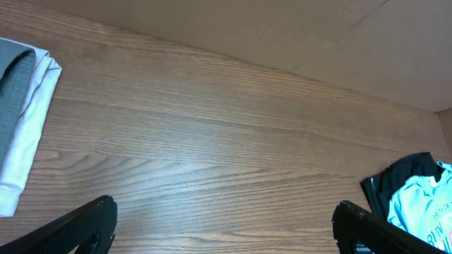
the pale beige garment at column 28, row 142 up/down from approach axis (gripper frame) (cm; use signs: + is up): -8.9
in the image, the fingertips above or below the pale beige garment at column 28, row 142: below
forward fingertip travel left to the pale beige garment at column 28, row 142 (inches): 8.3
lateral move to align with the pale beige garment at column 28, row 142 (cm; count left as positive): 28.4
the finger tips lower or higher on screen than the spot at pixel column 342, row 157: lower
